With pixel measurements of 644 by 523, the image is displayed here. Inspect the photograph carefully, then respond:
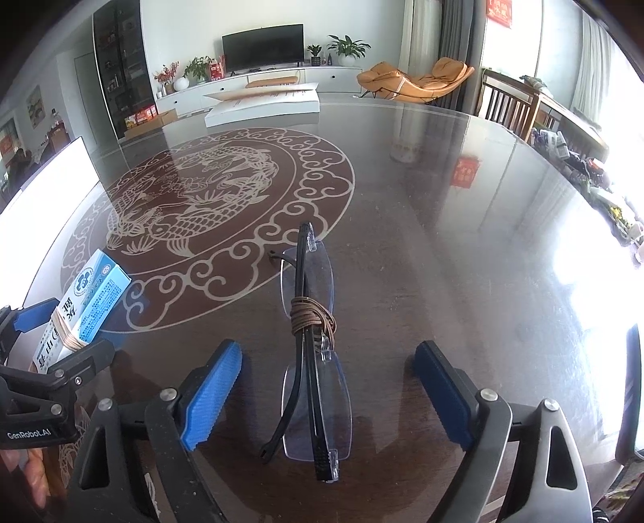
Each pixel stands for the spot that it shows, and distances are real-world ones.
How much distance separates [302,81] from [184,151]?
8.653 feet

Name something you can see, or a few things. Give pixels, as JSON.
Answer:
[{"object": "wooden chair", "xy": [507, 105]}, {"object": "box", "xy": [86, 305]}]

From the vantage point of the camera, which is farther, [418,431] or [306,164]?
[306,164]

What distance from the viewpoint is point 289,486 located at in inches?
3.28

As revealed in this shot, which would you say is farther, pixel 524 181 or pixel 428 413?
pixel 524 181

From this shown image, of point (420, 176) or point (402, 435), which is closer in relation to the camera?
point (402, 435)

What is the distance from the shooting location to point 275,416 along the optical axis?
105mm

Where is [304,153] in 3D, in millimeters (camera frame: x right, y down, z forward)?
(-25, -143, 263)

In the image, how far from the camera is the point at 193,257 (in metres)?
0.166

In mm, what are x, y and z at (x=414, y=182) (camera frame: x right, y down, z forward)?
(89, -95, 225)

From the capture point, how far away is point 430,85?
4.733ft

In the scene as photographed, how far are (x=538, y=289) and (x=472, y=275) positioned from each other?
0.230ft

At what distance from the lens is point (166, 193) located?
0.741 ft

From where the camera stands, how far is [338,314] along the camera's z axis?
5.47 inches

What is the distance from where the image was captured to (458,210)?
200 millimetres

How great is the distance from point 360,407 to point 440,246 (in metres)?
0.128

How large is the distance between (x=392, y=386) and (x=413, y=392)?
12 mm

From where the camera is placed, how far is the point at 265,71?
1.958m
